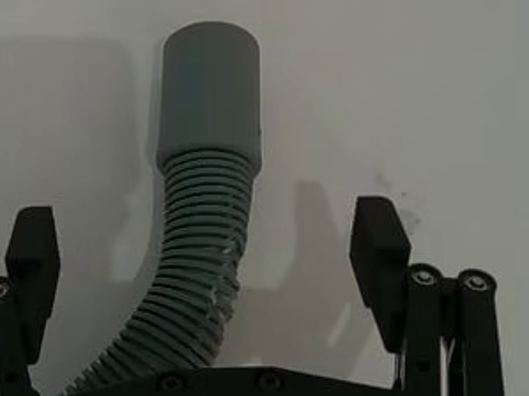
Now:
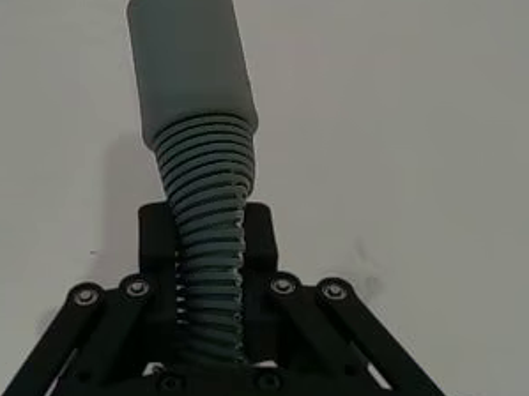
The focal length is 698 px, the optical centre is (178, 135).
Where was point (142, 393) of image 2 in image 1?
on the gripper
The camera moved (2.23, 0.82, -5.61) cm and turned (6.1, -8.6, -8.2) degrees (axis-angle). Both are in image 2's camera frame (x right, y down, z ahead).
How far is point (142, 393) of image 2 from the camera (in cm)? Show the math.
Match in image 1: it moves with the camera, so can't triangulate
Estimated depth ≈ 11.5 cm
